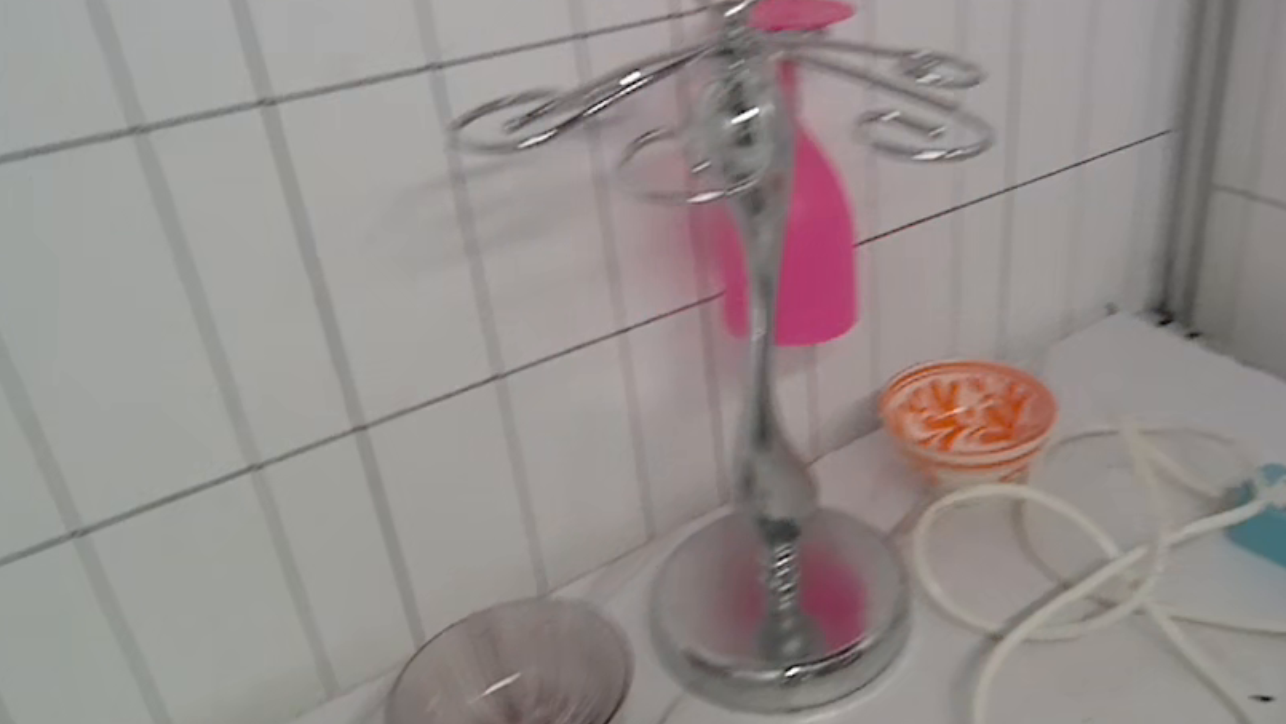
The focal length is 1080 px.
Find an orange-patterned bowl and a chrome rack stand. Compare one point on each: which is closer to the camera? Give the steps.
Orange-patterned bowl: at (964, 414), depth ≈ 70.0 cm
Chrome rack stand: at (781, 614), depth ≈ 57.2 cm
Compare the depths: 57.2 < 70.0
Closer: chrome rack stand
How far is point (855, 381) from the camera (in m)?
0.729
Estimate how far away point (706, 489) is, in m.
0.696
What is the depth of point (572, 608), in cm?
53.9
